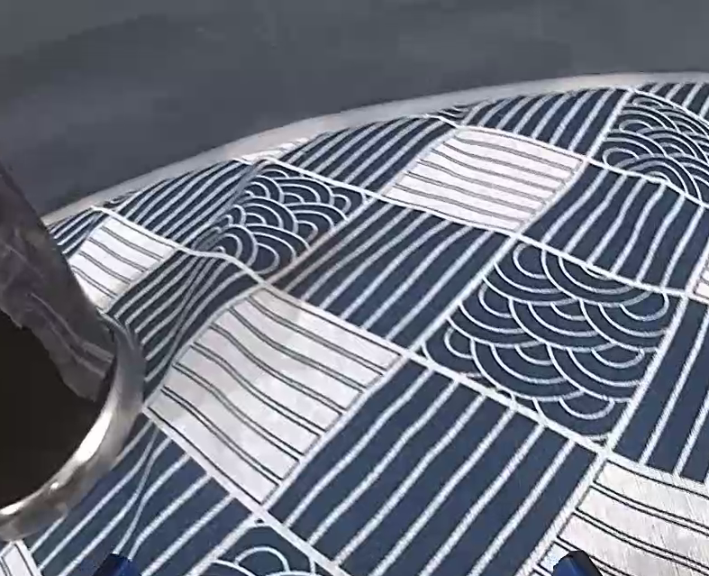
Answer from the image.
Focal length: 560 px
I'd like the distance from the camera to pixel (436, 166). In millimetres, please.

In camera coordinates, pixel (436, 166) has a depth of 271 mm.

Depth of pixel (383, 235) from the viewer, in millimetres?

The camera sees pixel (383, 235) at a depth of 241 mm.

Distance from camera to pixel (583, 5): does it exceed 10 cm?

Yes

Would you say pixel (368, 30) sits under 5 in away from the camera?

No

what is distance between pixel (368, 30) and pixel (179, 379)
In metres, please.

A straight line from pixel (368, 30) to pixel (179, 379) would be 0.213 m long.

